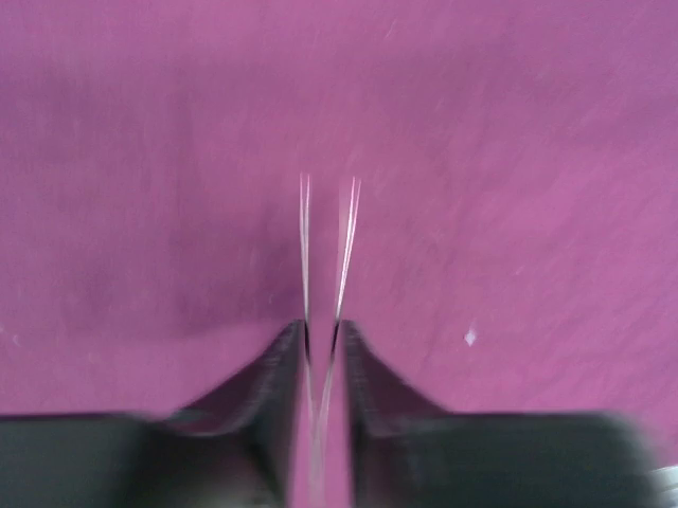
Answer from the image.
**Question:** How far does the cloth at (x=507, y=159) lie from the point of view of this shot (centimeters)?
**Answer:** Around 17.0cm.

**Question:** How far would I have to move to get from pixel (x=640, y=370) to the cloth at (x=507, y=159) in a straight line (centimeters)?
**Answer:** Around 17.4cm.

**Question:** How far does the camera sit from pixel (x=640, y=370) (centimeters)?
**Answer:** Around 24.7cm.

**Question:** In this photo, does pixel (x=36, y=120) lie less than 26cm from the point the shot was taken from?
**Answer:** Yes.

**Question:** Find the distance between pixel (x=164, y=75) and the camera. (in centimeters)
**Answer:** Around 13.1cm.

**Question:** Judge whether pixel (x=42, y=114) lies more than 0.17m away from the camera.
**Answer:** No.

